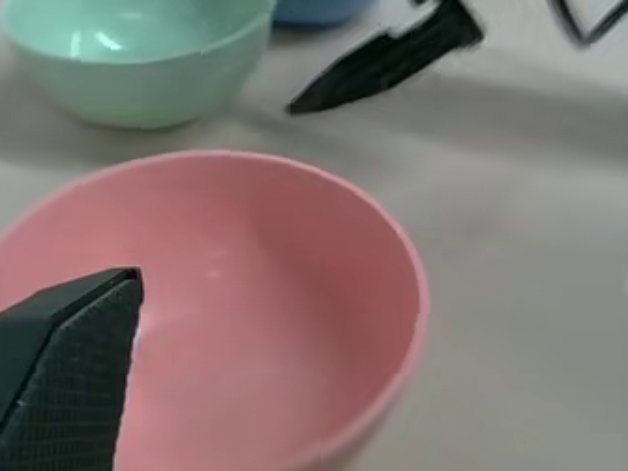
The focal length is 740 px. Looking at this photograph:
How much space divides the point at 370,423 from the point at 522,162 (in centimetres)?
20.0

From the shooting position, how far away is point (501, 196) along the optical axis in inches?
13.20

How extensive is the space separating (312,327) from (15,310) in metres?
0.191

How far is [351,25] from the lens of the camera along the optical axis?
462 mm

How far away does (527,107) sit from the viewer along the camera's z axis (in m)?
0.392

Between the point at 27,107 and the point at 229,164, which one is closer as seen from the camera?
the point at 229,164

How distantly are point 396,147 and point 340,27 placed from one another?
13.3cm

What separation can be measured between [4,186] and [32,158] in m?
0.023

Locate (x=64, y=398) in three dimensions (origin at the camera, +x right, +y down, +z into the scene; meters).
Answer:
(-0.025, 0.016, 0.074)

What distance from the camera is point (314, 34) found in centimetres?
45.4

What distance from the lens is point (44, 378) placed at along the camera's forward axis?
70 millimetres

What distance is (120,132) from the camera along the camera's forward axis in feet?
1.231

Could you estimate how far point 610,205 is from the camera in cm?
33.2

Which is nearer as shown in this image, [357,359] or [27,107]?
[357,359]

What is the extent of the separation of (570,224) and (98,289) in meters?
0.270

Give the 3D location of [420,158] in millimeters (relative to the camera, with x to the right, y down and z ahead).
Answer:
(51, -37, 355)

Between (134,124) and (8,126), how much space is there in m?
0.070

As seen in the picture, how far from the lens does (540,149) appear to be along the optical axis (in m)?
0.364

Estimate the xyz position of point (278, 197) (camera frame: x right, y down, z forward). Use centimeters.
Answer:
(-1.3, -1.4, 27.5)

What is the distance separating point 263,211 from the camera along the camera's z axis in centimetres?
27.9
